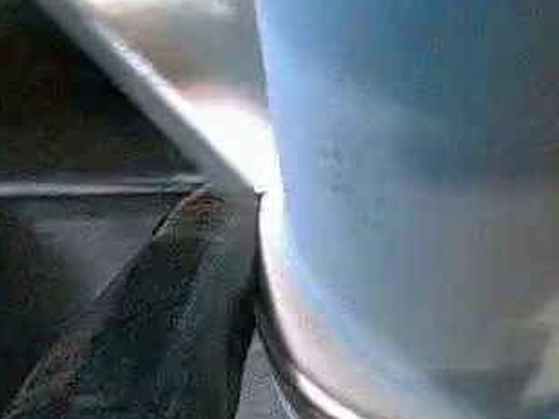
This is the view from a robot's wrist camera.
[request] From where this photo was taken, how far away is the collar at pixel (421, 403), in cm?
[reply] 8.7 cm.
[request] From where this photo was taken, how far away is the point at (231, 329), in cm?
[reply] 8.4 cm.
[request] From where this photo was taken, how far away is the point at (147, 122), in cm?
[reply] 26.6 cm.
[request] From where this photo was taken, how far away is the point at (251, 396), in cm?
[reply] 20.6 cm.
[request] From where this photo was taken, how far away is the point at (164, 135), in cm?
[reply] 26.1 cm.
[request] From where this photo was taken, how far away is the point at (211, 296), in cm?
[reply] 8.0 cm.
[request] If I'm looking through this camera, how far away is the point at (489, 380), in cm?
[reply] 8.4 cm.
[request] The point at (349, 396) is how far from the camera, in cm?
[reply] 8.9 cm.
